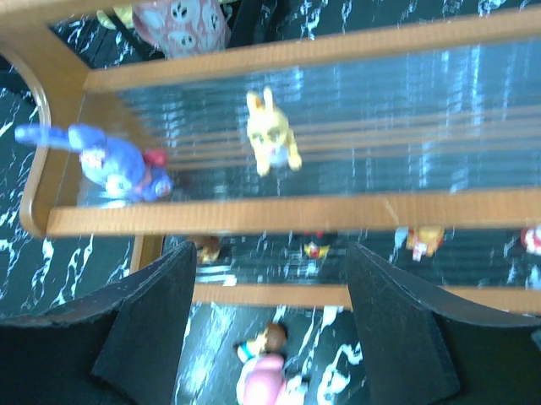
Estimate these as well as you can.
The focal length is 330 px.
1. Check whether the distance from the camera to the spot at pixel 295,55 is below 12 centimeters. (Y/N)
N
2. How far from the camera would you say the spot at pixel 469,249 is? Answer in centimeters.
The spot at pixel 469,249 sits about 31.5 centimeters away.
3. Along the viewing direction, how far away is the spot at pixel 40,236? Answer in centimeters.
I'd say 23.7 centimeters.
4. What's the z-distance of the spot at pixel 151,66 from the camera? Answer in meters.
That's 0.269 meters.
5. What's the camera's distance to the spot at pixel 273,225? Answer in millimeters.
That's 201 millimeters.
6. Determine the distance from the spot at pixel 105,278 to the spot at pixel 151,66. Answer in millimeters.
Just about 259 millimeters.
